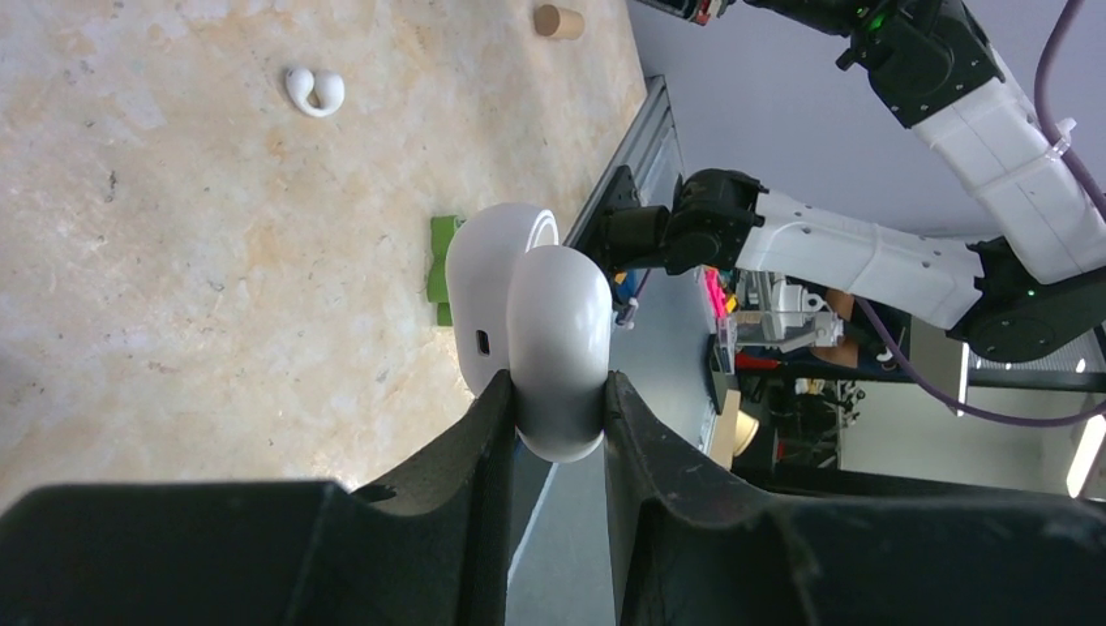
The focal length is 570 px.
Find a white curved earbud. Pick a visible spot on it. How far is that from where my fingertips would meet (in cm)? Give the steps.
Where the fingertips would meet: pixel (562, 386), depth ≈ 14.9 cm
White curved earbud: pixel (324, 84), depth ≈ 27.3 cm
Forward = object depth - fingertip depth = 27.3 - 14.9 = 12.4 cm
Right of the fingertips ≈ -11.6 cm
Down from the fingertips ≈ -13.1 cm
Distance = sqrt(forward^2 + right^2 + down^2) = sqrt(12.4^2 + (-11.6)^2 + (-13.1)^2) = 21.4 cm
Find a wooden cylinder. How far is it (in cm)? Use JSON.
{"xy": [554, 29], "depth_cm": 46.6}
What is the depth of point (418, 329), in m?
0.35
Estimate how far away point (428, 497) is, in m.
0.07
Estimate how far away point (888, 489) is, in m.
3.82
